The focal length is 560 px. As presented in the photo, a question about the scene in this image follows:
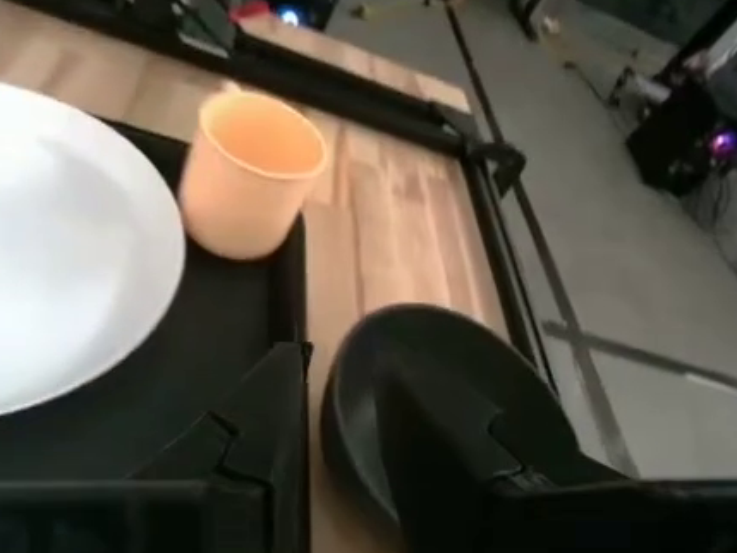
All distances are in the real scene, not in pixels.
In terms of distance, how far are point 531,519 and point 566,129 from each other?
364.8 centimetres

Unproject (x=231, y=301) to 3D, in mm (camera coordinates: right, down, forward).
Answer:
(-95, 17, 378)

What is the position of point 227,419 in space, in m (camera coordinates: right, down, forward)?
(-0.018, 0.019, 0.071)

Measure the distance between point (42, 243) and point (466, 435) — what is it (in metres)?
0.348

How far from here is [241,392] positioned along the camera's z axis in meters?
0.080

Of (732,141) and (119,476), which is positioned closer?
(119,476)

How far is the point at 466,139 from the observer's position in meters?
0.666

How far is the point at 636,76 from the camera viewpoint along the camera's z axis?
14.159 ft

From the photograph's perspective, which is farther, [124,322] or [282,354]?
[124,322]

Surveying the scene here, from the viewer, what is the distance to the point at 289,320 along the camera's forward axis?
370mm

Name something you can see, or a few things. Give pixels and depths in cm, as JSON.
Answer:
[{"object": "black bowl", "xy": [438, 344], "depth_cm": 36.2}]

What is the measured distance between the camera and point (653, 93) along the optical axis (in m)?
4.161

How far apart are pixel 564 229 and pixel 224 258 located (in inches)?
96.28

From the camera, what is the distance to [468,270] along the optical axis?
0.531 m

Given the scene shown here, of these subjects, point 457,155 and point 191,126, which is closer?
point 191,126

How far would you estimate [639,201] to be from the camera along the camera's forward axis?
10.421ft

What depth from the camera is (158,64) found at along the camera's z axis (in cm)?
52.9

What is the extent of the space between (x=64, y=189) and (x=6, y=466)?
19.7cm
